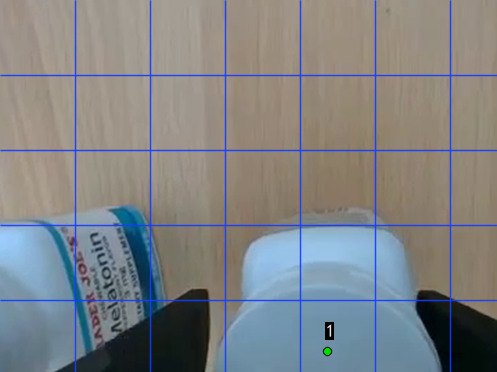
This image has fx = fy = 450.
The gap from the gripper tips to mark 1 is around 3.9 cm.
